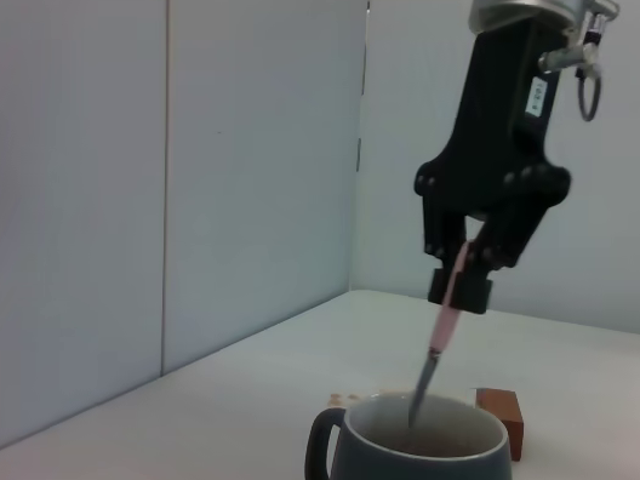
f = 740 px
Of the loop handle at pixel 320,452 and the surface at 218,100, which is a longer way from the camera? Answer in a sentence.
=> Of the pair the loop handle at pixel 320,452 and the surface at 218,100, the one farther out is the surface at 218,100.
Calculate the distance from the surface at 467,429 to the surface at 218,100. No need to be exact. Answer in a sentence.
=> The surface at 467,429 and the surface at 218,100 are 41 cm apart.
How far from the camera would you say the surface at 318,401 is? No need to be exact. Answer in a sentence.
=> Relative to the camera, the surface at 318,401 sits at a depth of 60 cm.
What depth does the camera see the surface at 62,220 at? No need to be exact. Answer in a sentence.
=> The distance between the lens and the surface at 62,220 is 53 cm.
